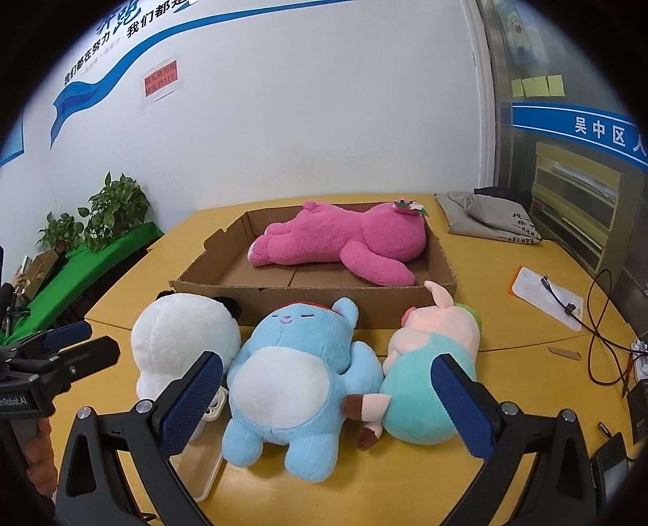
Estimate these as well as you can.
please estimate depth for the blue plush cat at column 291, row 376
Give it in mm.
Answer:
About 213 millimetres
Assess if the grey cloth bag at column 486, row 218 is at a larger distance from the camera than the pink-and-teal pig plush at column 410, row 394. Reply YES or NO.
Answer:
YES
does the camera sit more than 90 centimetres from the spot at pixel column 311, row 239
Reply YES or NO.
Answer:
NO
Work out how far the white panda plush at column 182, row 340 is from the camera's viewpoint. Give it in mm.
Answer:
About 245 millimetres
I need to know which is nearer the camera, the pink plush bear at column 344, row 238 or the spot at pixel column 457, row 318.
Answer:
The spot at pixel column 457, row 318
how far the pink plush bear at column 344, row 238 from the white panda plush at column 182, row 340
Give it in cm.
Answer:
About 32 centimetres
